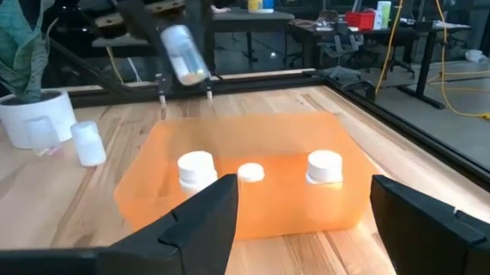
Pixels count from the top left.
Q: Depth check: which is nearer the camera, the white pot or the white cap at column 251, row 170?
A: the white cap
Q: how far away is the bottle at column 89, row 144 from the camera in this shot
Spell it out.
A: sixteen inches
